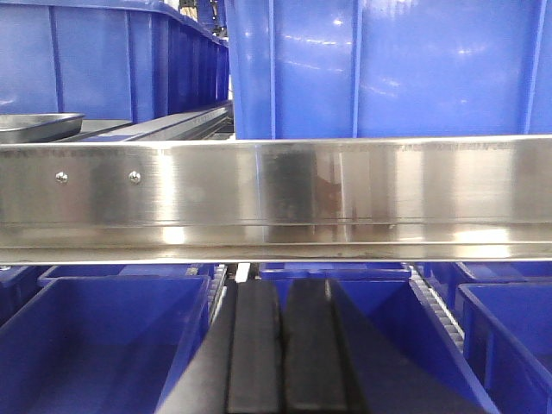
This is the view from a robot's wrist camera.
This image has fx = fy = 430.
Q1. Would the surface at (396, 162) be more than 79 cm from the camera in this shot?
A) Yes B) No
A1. B

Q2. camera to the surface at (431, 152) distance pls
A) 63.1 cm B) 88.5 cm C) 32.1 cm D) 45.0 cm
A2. C

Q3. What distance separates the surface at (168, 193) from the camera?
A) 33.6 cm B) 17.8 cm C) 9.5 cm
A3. A

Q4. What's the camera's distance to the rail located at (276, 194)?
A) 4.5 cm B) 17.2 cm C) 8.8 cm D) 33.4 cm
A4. D

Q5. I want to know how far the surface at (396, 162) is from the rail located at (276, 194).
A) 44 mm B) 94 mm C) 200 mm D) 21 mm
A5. B

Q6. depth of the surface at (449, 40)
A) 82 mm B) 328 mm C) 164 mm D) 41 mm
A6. B

